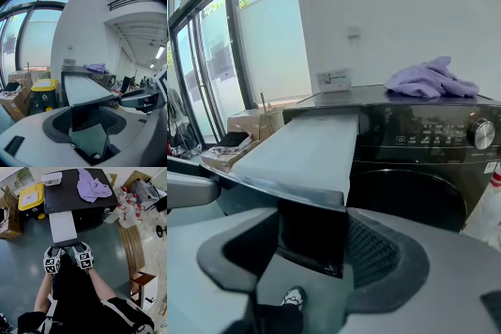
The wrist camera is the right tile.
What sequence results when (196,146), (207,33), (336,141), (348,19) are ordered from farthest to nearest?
(196,146)
(207,33)
(348,19)
(336,141)

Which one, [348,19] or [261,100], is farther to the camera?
[261,100]

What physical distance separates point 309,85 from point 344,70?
902mm

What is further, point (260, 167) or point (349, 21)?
point (349, 21)

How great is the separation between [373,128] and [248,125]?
1.223 metres

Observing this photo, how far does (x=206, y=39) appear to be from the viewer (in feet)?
3.124

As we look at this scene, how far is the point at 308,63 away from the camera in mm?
865

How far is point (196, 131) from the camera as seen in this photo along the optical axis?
1.877 meters

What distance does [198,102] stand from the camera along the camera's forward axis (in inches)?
61.09

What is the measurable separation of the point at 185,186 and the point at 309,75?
1.105 m

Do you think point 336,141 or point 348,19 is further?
point 348,19

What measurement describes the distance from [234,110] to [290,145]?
6.697ft

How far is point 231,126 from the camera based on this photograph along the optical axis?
114.4 centimetres

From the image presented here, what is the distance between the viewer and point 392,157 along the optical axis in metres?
0.310

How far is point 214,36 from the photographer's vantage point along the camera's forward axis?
948mm

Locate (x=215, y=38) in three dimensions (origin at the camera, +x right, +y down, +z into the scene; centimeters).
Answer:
(-151.4, -163.3, 95.5)

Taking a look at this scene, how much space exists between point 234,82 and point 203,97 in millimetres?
775

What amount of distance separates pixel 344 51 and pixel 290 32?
0.673m

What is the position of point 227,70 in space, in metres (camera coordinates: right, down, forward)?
(-1.348, -1.196, 1.223)

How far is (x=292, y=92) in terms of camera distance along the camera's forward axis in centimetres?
128.0

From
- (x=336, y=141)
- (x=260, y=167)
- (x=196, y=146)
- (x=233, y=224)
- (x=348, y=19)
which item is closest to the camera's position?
(x=233, y=224)

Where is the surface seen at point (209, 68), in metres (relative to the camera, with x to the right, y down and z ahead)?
(-1.738, -1.330, 1.216)

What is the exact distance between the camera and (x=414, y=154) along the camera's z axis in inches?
11.59
